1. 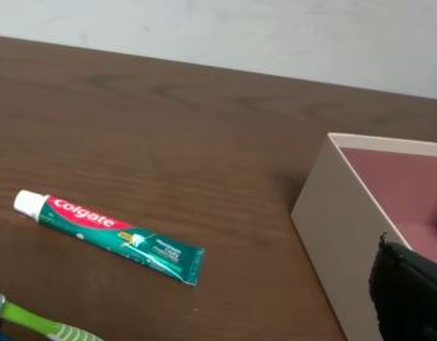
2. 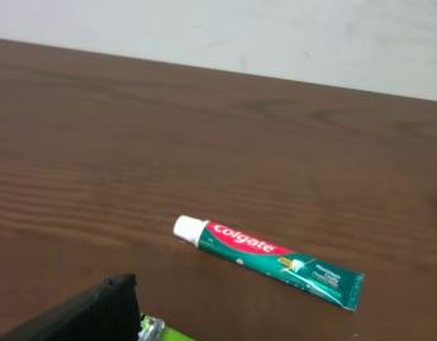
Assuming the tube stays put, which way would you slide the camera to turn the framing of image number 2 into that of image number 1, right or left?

right

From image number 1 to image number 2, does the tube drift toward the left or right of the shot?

right

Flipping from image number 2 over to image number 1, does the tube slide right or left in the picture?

left

